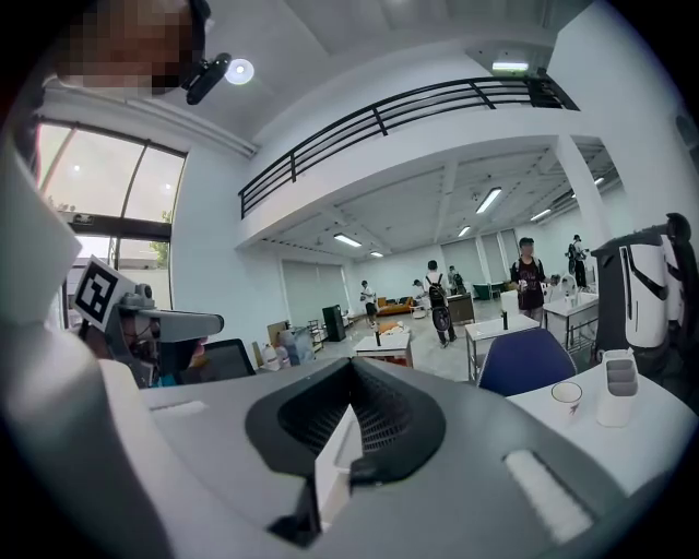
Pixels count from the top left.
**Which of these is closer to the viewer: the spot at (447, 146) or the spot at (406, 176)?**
spot at (447, 146)

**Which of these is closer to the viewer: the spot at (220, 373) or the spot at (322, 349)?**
spot at (220, 373)

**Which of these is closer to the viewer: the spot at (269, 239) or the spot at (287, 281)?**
spot at (269, 239)

